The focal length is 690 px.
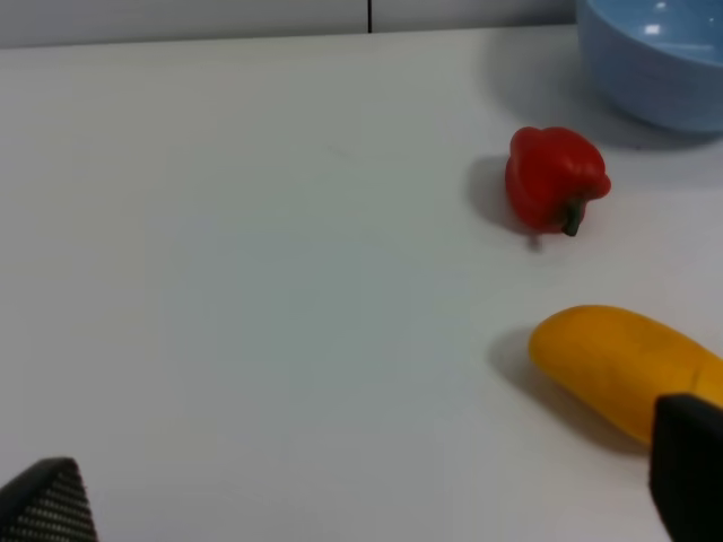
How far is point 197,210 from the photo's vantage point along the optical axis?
0.51m

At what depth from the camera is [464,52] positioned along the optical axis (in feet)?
2.15

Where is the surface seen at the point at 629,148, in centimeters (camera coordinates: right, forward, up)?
(21.9, 56.3, 9.7)

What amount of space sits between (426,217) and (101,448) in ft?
0.88

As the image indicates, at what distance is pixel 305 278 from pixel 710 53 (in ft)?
1.39

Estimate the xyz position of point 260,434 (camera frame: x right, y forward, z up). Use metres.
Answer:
(-0.057, 0.392, -0.095)

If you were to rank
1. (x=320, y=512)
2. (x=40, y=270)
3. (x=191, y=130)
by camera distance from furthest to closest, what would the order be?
(x=191, y=130), (x=40, y=270), (x=320, y=512)

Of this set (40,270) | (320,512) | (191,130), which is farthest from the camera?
(191,130)

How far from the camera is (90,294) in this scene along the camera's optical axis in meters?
0.46

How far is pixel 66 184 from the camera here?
1.737 feet

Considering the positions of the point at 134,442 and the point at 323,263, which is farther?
the point at 323,263

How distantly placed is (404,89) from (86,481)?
412mm

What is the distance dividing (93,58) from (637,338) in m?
0.53

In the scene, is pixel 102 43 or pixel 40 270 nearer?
pixel 40 270

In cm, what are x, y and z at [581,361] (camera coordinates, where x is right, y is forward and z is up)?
(12.0, 37.6, -5.2)

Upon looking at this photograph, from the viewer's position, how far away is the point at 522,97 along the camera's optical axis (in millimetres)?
608

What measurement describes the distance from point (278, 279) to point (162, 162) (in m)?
0.16

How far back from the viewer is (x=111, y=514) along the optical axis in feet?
1.18

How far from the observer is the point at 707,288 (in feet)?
1.54

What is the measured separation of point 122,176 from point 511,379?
330 mm

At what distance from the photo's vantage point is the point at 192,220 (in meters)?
0.51

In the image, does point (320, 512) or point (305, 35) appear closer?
point (320, 512)

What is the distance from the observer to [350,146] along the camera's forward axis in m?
0.56
